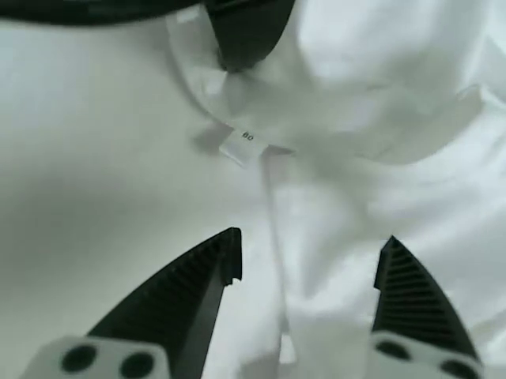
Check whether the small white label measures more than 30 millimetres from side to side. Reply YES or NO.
NO

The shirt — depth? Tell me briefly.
The camera sees the shirt at a depth of 160 millimetres.

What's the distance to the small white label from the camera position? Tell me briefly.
The small white label lies at roughly 151 millimetres from the camera.

